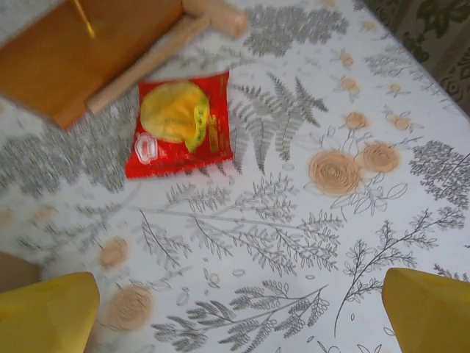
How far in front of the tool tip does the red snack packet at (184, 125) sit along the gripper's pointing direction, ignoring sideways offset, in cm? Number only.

16.1

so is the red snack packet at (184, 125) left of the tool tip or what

Yep

